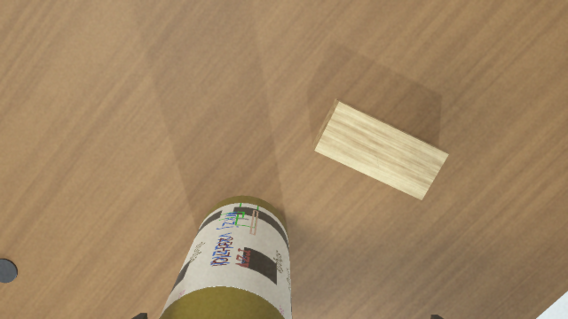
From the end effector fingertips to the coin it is 24.4 cm.
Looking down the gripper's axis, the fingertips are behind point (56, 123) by 13.2 cm.
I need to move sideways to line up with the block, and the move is 5.7 cm right.
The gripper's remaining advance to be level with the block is 11.9 cm.
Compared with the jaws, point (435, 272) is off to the right.
